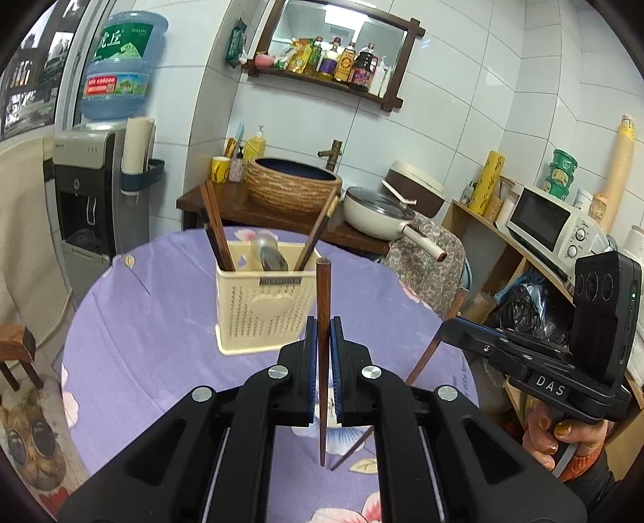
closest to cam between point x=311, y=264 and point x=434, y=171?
Point x=311, y=264
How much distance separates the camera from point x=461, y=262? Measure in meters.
About 0.955 metres
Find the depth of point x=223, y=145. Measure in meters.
About 1.069 metres
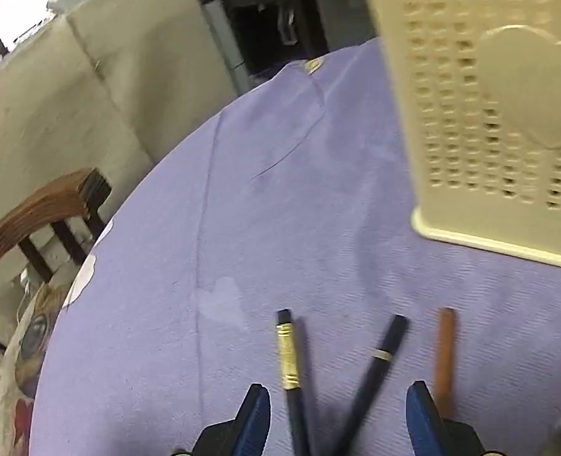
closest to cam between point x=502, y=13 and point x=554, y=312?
Point x=502, y=13
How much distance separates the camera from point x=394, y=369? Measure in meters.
About 0.151 metres
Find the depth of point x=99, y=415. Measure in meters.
About 0.190 metres
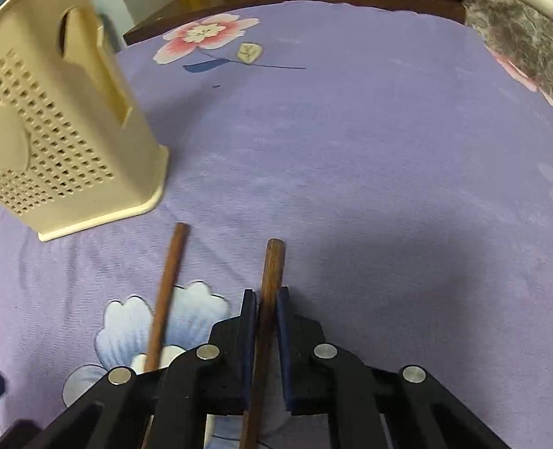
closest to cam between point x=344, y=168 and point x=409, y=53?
Point x=344, y=168
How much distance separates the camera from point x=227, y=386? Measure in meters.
About 0.067 metres
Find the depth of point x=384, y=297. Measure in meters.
About 0.118 metres
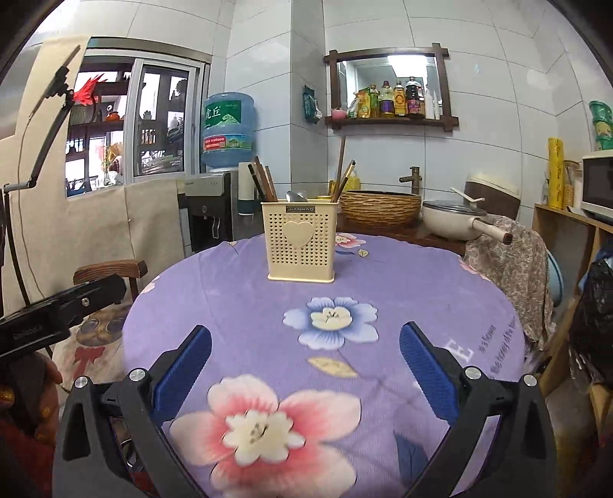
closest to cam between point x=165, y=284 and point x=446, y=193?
Point x=165, y=284
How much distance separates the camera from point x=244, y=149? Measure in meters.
About 1.031 metres
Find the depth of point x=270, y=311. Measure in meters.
About 0.359 metres
